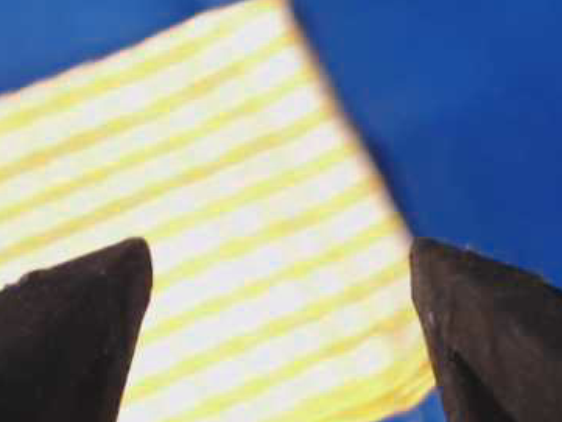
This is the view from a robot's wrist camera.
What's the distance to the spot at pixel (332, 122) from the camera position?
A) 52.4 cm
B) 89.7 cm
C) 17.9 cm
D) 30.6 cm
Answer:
D
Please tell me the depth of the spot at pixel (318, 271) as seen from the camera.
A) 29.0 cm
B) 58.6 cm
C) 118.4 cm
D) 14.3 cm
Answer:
A
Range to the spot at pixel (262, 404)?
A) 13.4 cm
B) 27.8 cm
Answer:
B
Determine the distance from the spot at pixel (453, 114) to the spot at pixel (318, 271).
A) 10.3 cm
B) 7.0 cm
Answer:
B
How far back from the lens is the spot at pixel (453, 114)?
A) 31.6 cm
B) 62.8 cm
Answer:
A
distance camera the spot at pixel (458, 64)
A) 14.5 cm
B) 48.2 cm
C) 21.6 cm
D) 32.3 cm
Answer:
D
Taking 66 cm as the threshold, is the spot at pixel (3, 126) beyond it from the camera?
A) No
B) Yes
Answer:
A
